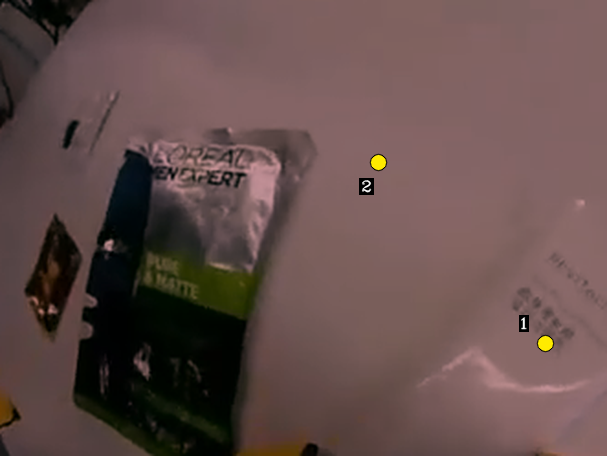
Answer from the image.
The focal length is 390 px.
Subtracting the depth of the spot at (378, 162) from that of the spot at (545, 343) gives -1.8 in.
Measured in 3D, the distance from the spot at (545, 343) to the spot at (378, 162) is 3.7 in.
